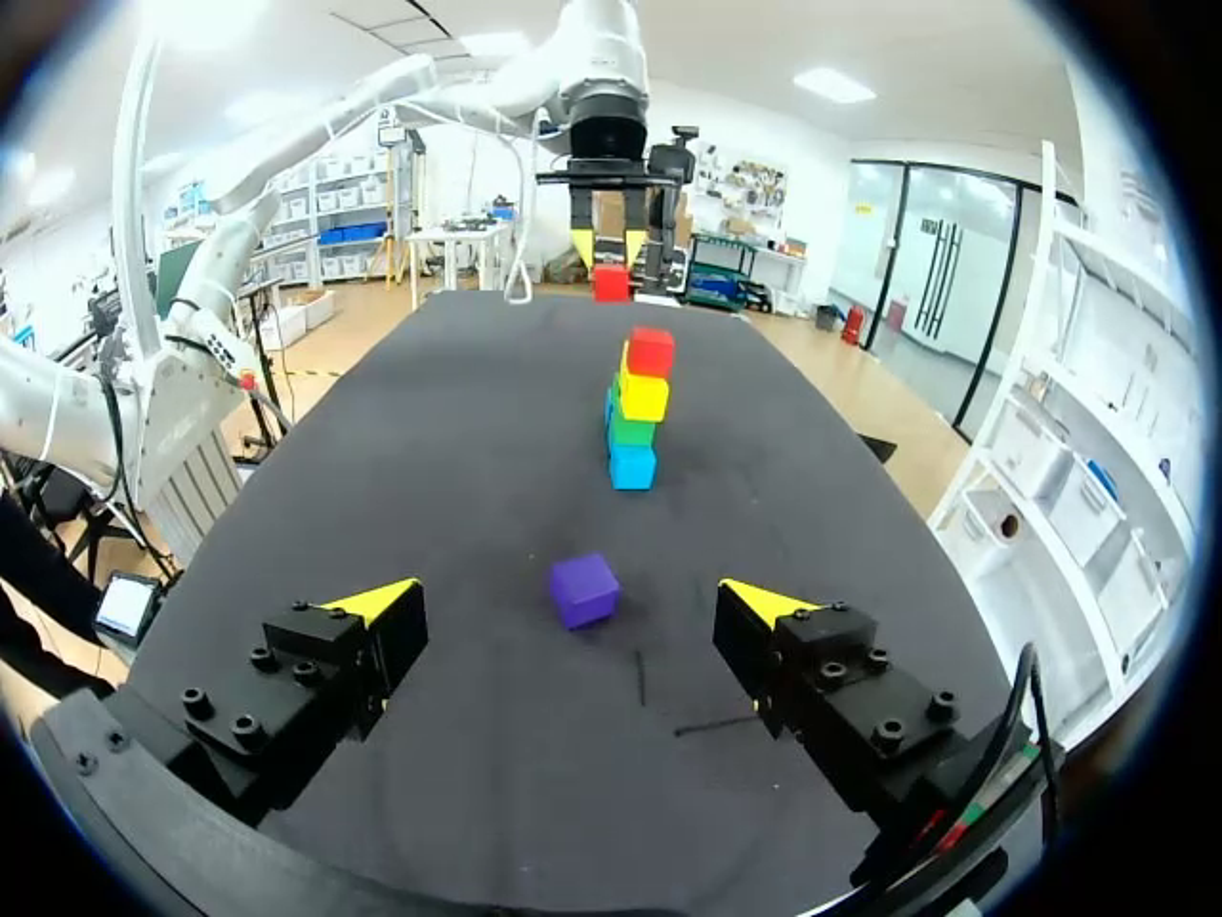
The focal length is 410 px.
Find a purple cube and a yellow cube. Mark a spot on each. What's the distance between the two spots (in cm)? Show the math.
Purple cube: pixel (583, 583), depth ≈ 21.3 cm
Yellow cube: pixel (642, 392), depth ≈ 29.9 cm
Gap in the image plane ≈ 12.3 cm
Depth gap = 29.9 - 21.3 = 8.6 cm
Distance = sqrt(gap in the image plane^2 + depth gap^2) = sqrt(12.3^2 + 8.6^2) = 15.0 cm
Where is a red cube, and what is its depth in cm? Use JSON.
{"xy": [652, 344], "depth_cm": 28.7}
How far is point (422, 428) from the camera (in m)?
0.371
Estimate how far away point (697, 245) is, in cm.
397.4
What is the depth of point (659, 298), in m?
2.648
